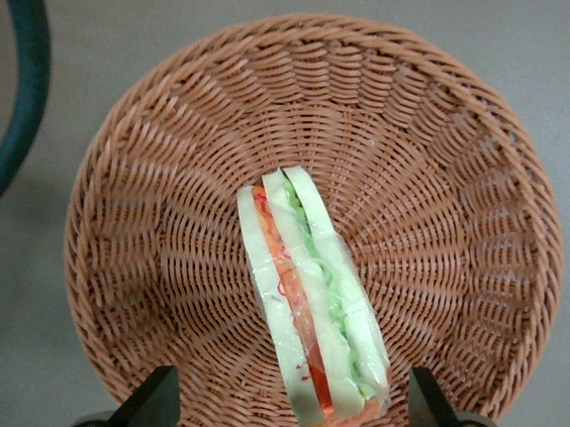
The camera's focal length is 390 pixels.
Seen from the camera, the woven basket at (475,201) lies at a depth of 25.2 centimetres.
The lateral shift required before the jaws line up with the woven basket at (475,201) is 10.9 centimetres right.
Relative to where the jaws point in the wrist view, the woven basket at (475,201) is 6.6 centimetres up.
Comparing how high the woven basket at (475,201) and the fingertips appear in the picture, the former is higher.
